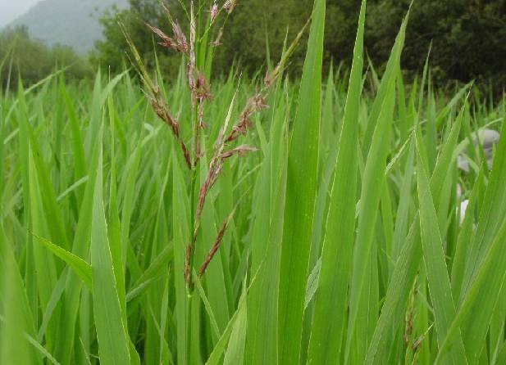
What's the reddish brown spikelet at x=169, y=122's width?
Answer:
0.7 centimetres
